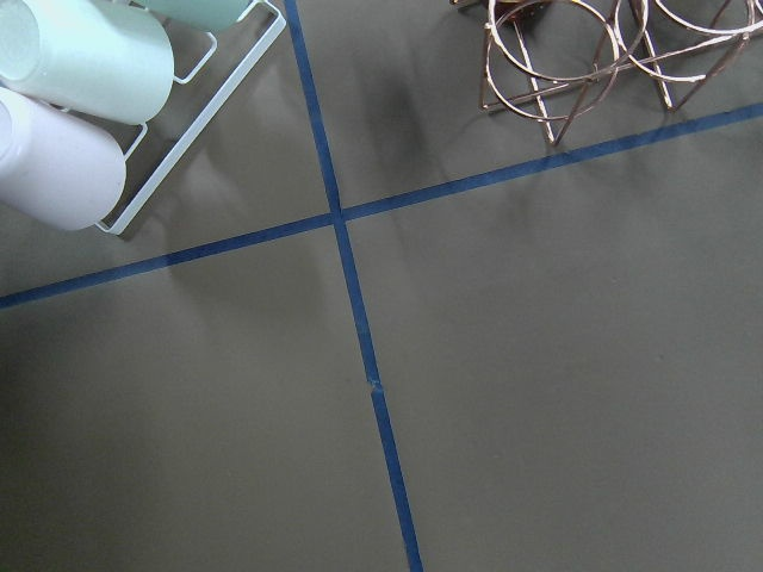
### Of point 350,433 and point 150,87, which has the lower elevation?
point 350,433

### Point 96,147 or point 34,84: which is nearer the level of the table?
point 96,147

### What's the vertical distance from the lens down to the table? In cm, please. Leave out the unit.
42.3

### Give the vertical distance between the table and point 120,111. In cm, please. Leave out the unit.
10.4

